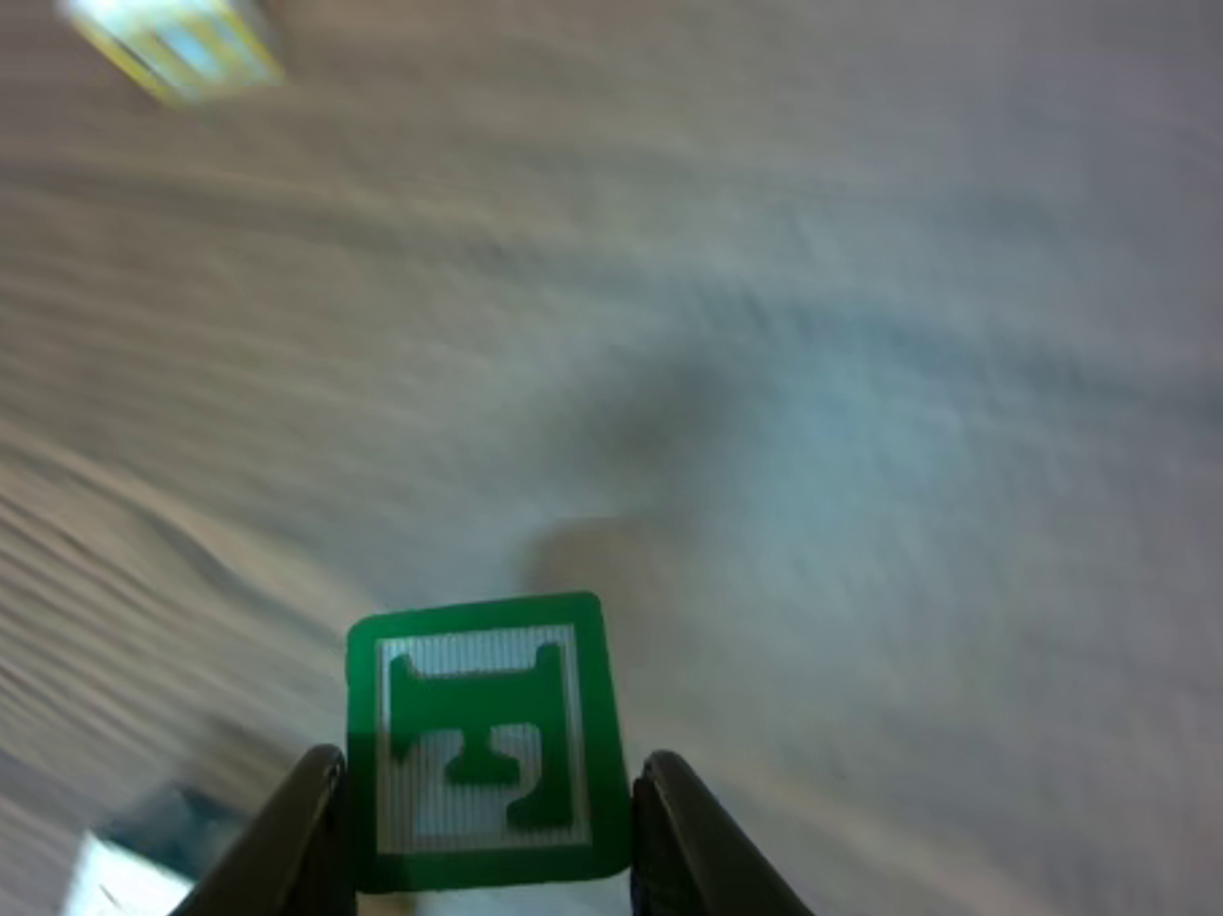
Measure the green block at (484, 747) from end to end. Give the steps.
Actual size ≈ 2.9 cm
Edges: (473, 603), (495, 885)
Size in the image = √((495 − 473)² + (885 − 603)²) = 283 px
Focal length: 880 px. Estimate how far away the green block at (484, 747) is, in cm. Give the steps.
Depth = focal length × actual size / size in the image = 880 × 2.9 / 283 = 9.0 cm
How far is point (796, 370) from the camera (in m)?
0.173
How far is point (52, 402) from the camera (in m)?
0.203
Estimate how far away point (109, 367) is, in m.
0.200
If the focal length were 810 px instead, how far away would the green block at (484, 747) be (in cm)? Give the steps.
Depth = focal length × actual size / size in the image = 810 × 2.9 / 283 = 8.3 cm
